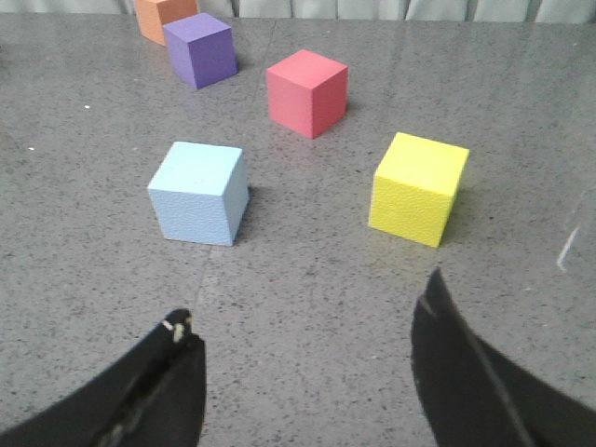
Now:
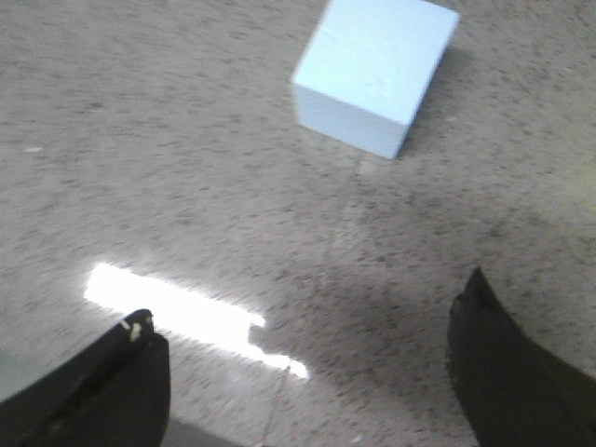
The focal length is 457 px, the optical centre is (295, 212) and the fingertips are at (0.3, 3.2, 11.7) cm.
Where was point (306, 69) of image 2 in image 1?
[156, 181]
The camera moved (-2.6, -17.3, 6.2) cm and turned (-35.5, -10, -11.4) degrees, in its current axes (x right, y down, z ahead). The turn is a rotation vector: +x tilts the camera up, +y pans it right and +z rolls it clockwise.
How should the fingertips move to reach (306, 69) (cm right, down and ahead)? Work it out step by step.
Same point in image 1: (156, 181)
Lens distortion: small
Without the rotation = (156, 181) rotated by (35.5, 10, 11.4) degrees = (258, -182)
Disparity in y = -182 - 69 = -251 px
Pixels from centre = -182 - 212 = -394 px
Depth = (focal length * move down - pixels from centre * move ahead) / disparity = (457 * (-17.3) - (-394) * 6.2) / (-251) = (-7906.1 - (-2442.8)) / (-251) = -5463.3 / (-251) = 21.8 cm
Right of the camera = (x - centre x) * depth / focal length = (306 - 295) * 21.8 / 457 = 0.5 cm
Down from the camera = (y - centre y) * depth / focal length = (69 - 212) * 21.8 / 457 = -6.8 cm
From the fingertips = (right, down, depth) - fingertips = (0.5, -6.8, 21.8) - (0.3, 3.2, 11.7) = (0.2, -10.0, 10.1) cm
Would closing now pinch that exact spot? no
